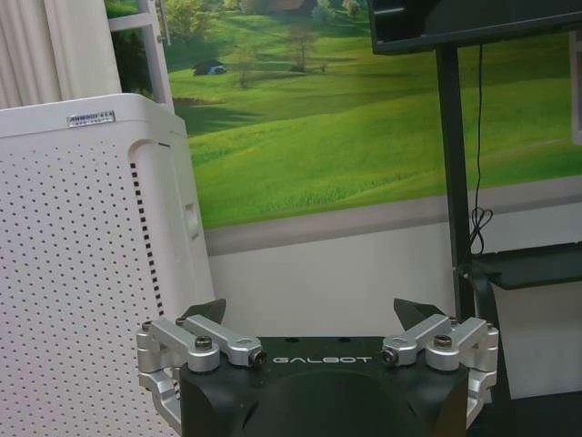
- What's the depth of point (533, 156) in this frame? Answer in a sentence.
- The camera is separated from point (533, 156) by 106.5 centimeters.
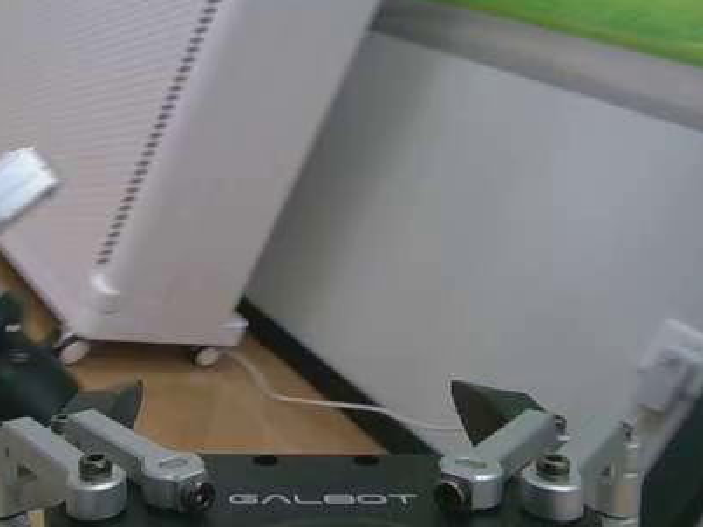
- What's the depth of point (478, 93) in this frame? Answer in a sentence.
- The camera is separated from point (478, 93) by 123.5 centimeters.
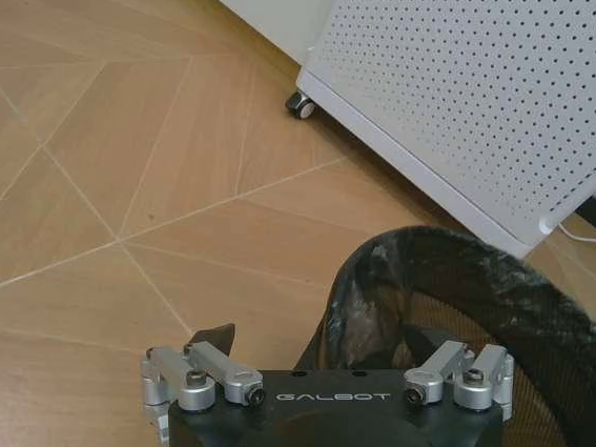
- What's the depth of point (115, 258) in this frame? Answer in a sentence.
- The camera is separated from point (115, 258) by 50.4 centimeters.
